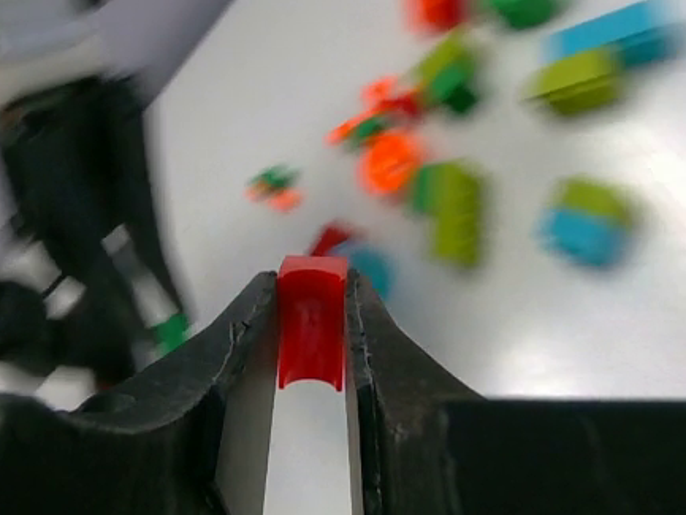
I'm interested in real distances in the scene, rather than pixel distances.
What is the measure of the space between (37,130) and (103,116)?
0.030 meters

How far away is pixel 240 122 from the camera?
2.005 ft

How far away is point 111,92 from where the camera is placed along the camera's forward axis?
0.285m

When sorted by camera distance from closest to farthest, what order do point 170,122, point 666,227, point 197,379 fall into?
point 197,379
point 666,227
point 170,122

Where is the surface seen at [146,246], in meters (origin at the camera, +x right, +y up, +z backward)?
(-0.099, 0.006, -0.311)

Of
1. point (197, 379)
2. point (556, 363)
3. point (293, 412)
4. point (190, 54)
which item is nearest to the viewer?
point (197, 379)

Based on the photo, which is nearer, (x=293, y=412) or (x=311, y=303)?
(x=293, y=412)

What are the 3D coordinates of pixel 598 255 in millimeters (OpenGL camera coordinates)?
(133, 1, -326)

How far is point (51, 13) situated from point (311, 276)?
18.1 centimetres

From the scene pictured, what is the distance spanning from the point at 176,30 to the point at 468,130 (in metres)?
0.450

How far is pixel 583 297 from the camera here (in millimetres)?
352

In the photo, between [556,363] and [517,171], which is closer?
[556,363]

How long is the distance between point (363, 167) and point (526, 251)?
0.158 m

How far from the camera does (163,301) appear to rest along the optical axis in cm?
31.7

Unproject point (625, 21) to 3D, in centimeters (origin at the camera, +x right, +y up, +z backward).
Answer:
(15.7, 13.1, -33.7)

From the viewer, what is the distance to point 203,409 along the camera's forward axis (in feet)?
0.242

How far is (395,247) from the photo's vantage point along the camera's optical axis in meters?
0.447

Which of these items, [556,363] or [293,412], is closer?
[293,412]

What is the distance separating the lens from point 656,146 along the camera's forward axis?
0.343 m

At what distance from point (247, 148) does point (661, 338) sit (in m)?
0.399

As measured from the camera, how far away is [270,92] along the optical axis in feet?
1.937

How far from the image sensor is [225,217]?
1.931ft

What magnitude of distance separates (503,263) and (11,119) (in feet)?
0.921
